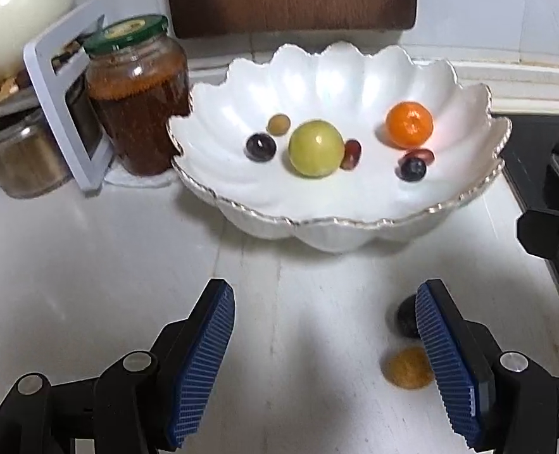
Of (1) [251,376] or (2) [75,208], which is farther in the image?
(2) [75,208]

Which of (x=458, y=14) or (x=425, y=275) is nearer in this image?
(x=425, y=275)

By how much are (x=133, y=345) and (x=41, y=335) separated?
9.0cm

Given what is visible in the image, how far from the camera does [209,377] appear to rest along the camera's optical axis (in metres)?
0.097

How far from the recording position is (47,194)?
1.276ft

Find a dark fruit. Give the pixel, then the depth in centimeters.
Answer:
[404, 318], 22.4 centimeters

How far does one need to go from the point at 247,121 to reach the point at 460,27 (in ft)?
0.902

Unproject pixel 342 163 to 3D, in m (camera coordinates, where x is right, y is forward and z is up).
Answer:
(0.055, 0.336, 0.056)

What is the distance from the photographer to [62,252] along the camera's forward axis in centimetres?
32.2

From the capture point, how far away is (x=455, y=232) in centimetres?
28.6

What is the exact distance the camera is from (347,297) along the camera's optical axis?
10.29 inches

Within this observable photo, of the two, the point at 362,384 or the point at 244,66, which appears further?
the point at 244,66

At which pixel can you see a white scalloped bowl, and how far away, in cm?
(463, 112), 32.7 cm

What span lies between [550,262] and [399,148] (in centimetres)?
17.6

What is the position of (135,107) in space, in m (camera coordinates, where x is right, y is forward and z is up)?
(-0.130, 0.317, 0.102)

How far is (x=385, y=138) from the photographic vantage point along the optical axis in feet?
1.201

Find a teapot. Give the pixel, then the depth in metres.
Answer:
(10,17), 0.268 metres

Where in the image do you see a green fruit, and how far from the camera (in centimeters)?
(315, 148), 31.4 centimeters

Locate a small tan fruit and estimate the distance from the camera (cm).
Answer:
(407, 368), 19.8 cm

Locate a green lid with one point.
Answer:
(126, 35)

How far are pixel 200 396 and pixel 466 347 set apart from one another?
0.064m

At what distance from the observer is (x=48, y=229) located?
1.141 ft

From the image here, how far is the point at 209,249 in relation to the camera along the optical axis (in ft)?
1.011
